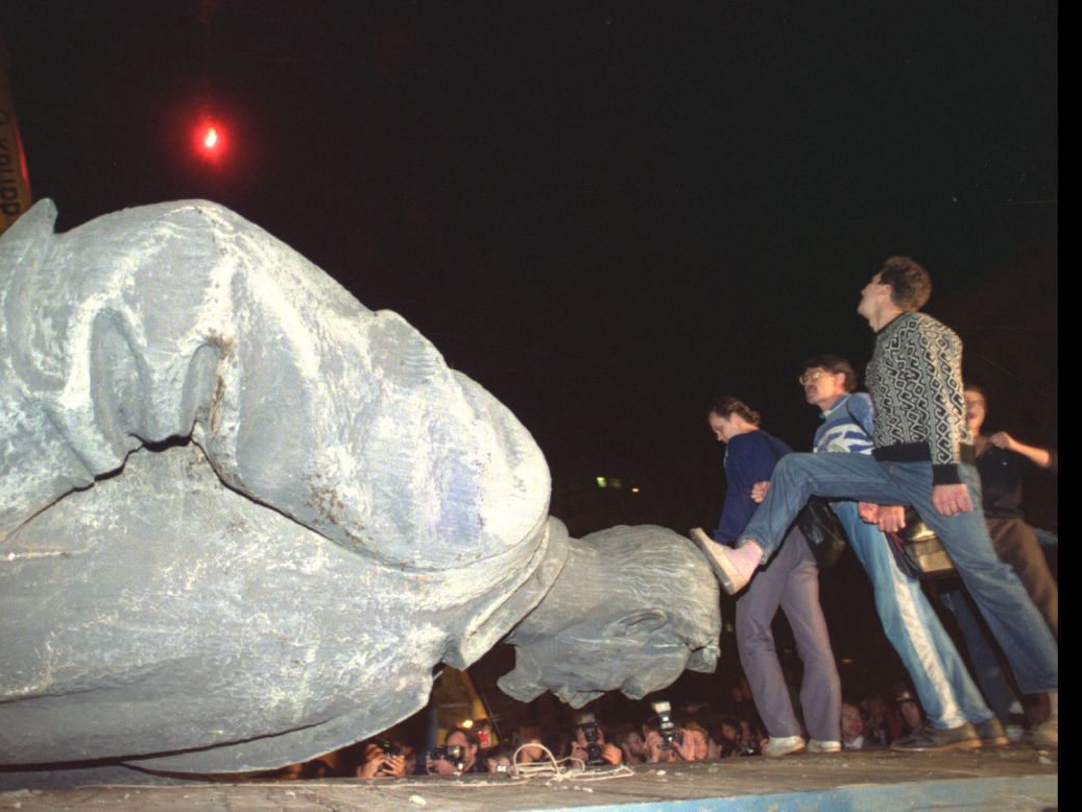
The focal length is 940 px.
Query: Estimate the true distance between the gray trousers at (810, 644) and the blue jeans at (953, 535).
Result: About 0.75 m.
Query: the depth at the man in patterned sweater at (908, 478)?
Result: It's roughly 3.45 m from the lens.
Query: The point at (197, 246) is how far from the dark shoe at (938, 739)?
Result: Around 3.49 m.
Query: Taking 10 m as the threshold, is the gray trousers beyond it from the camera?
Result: No
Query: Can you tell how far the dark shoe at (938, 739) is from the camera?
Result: Estimated at 3.68 m.
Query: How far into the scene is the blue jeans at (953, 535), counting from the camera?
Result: I'd estimate 3.42 m.
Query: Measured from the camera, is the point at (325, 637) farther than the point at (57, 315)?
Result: Yes
